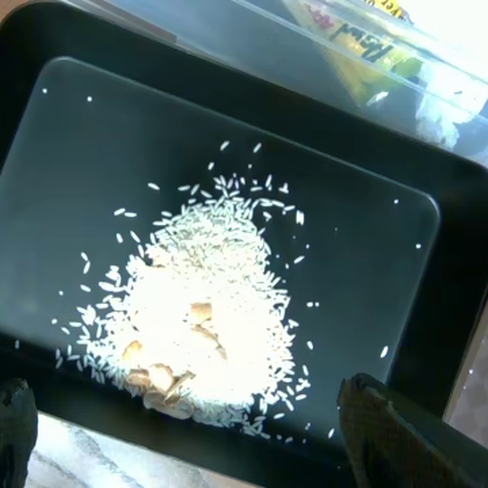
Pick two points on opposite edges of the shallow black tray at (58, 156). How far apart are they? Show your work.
Physical size ≈ 18.8 cm
Edge pixels: (134, 442), (270, 86)
Size in pixels = sqrt((270 - 134)^2 + (442 - 86)^2) = 381 px
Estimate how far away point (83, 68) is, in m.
0.247
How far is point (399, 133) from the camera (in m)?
0.218
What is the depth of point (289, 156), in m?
0.252
